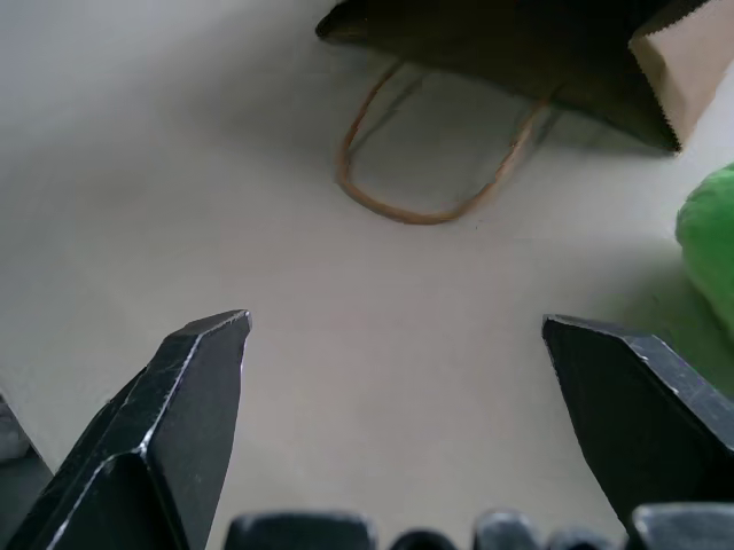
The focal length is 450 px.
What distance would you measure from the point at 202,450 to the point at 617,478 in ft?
0.227

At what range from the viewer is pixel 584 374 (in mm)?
86

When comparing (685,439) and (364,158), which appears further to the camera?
(364,158)

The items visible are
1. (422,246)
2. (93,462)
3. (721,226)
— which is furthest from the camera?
(422,246)

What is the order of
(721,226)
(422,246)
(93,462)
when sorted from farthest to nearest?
(422,246) > (721,226) > (93,462)

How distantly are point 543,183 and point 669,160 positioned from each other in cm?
5.6

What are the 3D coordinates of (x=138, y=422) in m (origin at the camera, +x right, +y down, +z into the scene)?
(-0.030, 0.020, 0.060)

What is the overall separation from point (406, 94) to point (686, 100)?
0.428 ft

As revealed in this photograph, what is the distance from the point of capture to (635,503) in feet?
0.233

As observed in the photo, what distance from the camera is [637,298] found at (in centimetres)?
16.3

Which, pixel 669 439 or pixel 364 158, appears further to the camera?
pixel 364 158

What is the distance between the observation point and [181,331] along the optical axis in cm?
8.1

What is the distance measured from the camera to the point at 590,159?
0.204 meters

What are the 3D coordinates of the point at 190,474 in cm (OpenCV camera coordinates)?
(-2.6, 3.0, 6.7)

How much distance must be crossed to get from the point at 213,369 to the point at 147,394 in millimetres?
16

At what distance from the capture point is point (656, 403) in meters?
0.066

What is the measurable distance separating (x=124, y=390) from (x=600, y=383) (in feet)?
0.259

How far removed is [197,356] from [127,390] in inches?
0.45

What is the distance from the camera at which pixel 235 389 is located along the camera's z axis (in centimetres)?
9.1

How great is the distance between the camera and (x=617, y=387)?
0.246ft

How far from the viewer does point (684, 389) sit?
0.212ft

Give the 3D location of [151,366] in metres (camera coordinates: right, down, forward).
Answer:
(-0.033, 0.014, 0.071)

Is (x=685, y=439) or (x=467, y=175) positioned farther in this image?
(x=467, y=175)
